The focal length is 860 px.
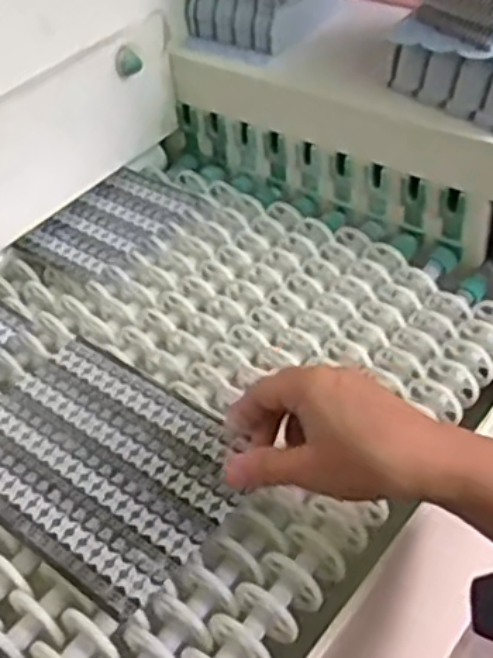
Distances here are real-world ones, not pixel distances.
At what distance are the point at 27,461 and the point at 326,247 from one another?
0.31 metres

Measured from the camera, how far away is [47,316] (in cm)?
68.9

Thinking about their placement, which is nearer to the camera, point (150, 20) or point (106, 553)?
point (106, 553)

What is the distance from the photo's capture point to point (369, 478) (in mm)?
440

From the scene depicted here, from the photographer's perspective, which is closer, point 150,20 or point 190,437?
point 190,437

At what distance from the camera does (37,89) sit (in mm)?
722

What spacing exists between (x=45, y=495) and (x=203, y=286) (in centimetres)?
23.1

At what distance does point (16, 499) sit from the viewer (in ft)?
1.76

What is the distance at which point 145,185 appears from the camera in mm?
797

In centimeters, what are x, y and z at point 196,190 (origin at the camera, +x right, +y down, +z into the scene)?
(-4.6, -12.8, 79.2)

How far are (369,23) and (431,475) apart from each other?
0.58 metres

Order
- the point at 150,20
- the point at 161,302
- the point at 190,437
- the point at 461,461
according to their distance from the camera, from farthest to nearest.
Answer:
the point at 150,20 → the point at 161,302 → the point at 190,437 → the point at 461,461

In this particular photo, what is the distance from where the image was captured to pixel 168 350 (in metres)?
0.65

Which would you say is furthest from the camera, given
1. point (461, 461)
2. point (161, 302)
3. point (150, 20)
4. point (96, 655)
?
point (150, 20)

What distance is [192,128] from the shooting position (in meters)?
0.83

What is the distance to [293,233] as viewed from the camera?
73.7cm

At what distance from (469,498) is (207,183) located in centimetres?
46.0

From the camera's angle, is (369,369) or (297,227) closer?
(369,369)

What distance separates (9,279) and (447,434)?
42.6cm

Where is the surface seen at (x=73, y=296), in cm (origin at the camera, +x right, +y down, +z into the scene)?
(-14.1, -2.7, 70.1)

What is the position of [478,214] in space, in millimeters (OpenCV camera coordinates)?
(183, -90, 684)

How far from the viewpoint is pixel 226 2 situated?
76.9 cm

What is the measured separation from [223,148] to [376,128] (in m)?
0.18
